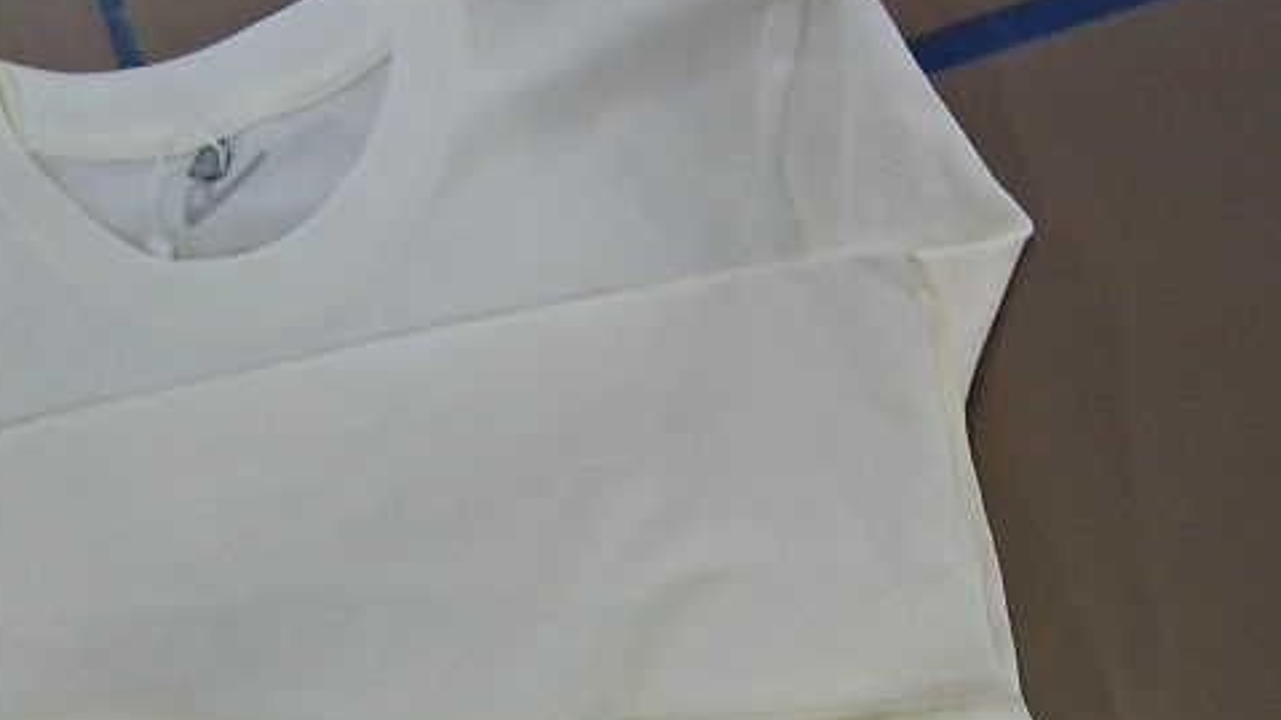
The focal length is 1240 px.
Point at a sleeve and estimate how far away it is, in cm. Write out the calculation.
Location: (886, 175)
Opposite edges: (803, 222), (953, 119)
Span in pixels = sqrt((953 - 803)^2 + (222 - 119)^2) = 182 px
True span: about 4.8 cm
Depth = focal length * true span / span in pixels = 1240 * 4.8 / 182 = 32.7 cm
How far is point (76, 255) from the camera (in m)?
0.41
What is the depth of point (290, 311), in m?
0.39
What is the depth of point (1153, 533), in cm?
31.6
